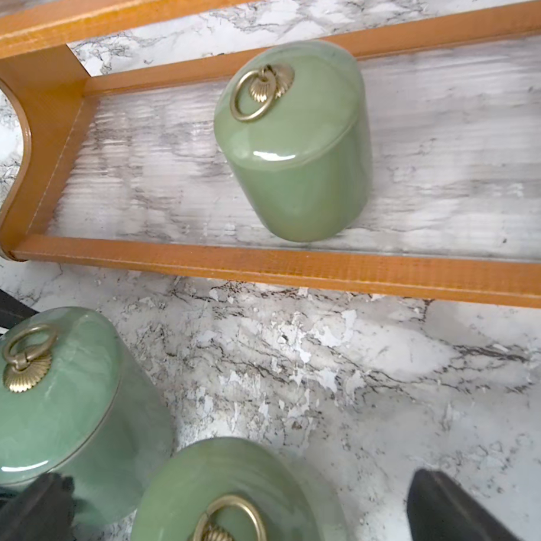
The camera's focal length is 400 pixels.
need width of the sage green canister at pixel (x=292, y=116)
In centimetres, please. Roughly is fine.
Answer: about 7 centimeters
Where along the depth axis is the sage green canister at pixel (x=292, y=116), counting from the camera, in centimetres? Roughly is fine.
Answer: about 18 centimeters
